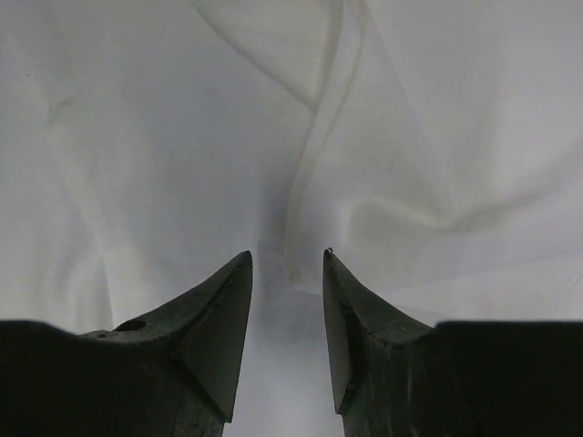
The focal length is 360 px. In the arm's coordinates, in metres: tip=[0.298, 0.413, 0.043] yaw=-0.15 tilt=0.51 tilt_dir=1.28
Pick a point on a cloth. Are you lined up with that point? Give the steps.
Cloth: at (310, 155)
Spot straight below the gripper: (284, 239)
Offset right in the picture ≈ 0.011 m
Offset up in the picture ≈ 0.040 m
Picture right, in the arm's axes = (cos(yaw), sin(yaw)) = (cos(-0.15), sin(-0.15)) = (0.989, -0.149)
Picture up, in the arm's axes = (-sin(yaw), cos(yaw)) = (0.149, 0.989)
Move = offset right × picture right + offset up × picture up = 0.011 × (0.989, -0.149) + 0.040 × (0.149, 0.989) = (0.017, 0.038) m
Goal = tip + move = (0.298, 0.413) + (0.017, 0.038) = (0.315, 0.451) m
Distance to move = √(0.017² + 0.038²) = 0.042 m
Lined up (within 0.02 m)? 0.042 ≥ 0.02, so no
